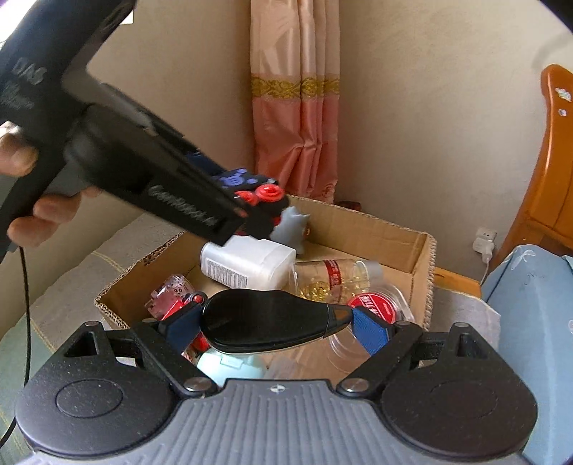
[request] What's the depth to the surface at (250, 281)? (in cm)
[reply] Approx. 24.9 cm
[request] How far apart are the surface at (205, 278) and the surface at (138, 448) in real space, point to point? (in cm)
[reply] Approx. 26.3 cm
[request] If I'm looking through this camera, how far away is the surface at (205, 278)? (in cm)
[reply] Approx. 29.0 cm
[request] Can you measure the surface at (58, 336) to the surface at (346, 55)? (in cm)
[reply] Approx. 103.8 cm
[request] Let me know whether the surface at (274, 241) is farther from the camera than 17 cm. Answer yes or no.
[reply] Yes
